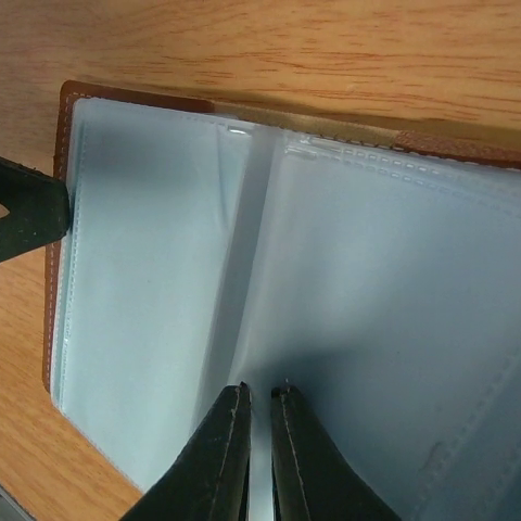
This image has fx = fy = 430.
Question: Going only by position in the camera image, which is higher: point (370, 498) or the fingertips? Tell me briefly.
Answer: The fingertips are higher in the camera image.

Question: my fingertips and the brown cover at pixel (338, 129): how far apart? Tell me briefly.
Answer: roughly 6.2 centimeters

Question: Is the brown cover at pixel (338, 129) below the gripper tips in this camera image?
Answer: no

